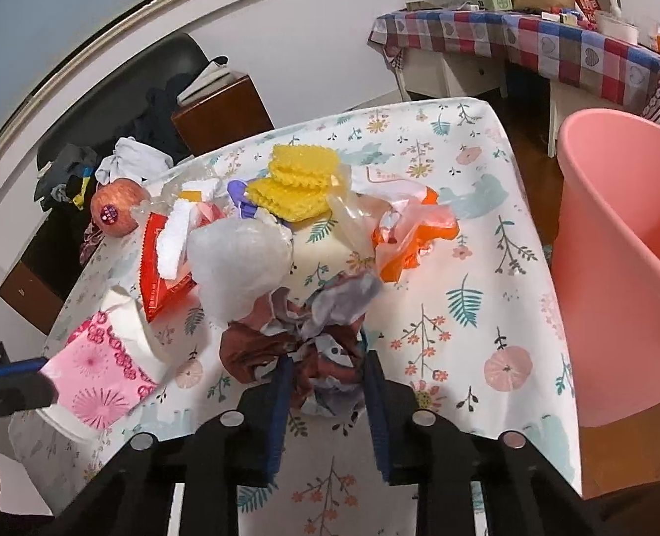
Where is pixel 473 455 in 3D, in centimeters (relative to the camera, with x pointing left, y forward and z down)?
(-3.6, 5.9, 4.6)

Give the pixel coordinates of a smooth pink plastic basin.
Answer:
[638, 274]

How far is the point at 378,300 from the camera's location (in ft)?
0.53

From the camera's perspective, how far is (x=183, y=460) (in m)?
0.06

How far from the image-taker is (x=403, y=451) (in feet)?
0.22

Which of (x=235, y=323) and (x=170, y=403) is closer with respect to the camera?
(x=235, y=323)

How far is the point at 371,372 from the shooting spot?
103mm

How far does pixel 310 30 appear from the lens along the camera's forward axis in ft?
3.55

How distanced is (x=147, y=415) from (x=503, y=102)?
1767 millimetres

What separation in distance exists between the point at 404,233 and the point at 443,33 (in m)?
1.26

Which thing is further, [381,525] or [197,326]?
[197,326]

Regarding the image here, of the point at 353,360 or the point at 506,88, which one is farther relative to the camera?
the point at 506,88

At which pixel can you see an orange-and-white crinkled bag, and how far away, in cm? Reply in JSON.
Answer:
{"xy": [411, 240], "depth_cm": 13.9}

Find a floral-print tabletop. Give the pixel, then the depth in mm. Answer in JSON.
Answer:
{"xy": [483, 274], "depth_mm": 147}

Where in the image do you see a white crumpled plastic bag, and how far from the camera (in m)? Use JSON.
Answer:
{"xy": [239, 265], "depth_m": 0.147}

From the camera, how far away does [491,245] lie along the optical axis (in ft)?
0.51

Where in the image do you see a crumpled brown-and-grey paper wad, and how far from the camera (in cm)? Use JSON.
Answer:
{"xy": [305, 348], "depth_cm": 11.7}

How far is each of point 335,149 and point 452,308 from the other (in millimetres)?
204

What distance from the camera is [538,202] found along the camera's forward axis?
2.509 feet

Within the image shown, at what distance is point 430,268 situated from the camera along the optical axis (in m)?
0.16

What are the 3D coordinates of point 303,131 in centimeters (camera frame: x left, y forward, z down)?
(3.0, 31.4, -15.2)

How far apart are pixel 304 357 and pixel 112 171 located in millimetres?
809
